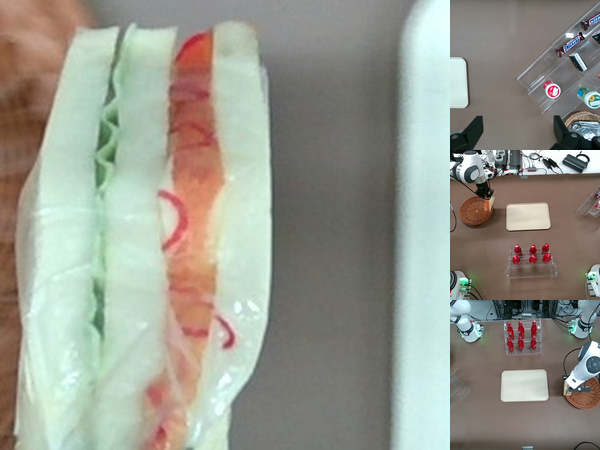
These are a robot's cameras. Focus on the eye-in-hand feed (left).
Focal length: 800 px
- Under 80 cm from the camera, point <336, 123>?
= yes
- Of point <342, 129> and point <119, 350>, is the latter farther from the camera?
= no
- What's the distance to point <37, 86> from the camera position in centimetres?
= 32
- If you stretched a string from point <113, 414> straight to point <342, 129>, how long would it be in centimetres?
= 24
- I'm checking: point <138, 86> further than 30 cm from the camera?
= no
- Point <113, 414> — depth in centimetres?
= 14
